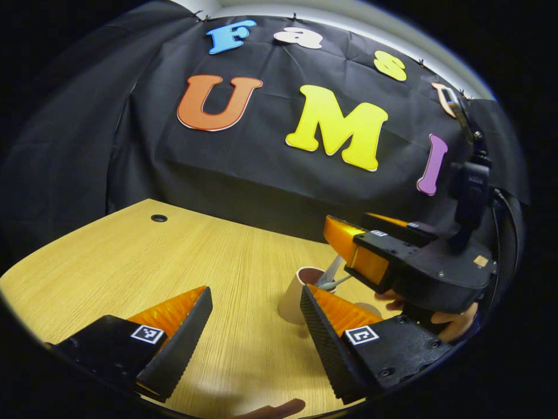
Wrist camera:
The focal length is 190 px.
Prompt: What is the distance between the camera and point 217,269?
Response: ~343 millimetres

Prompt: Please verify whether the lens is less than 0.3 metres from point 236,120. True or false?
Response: false

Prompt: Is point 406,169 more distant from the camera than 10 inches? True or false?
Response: true

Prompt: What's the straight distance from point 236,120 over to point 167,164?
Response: ~305 millimetres

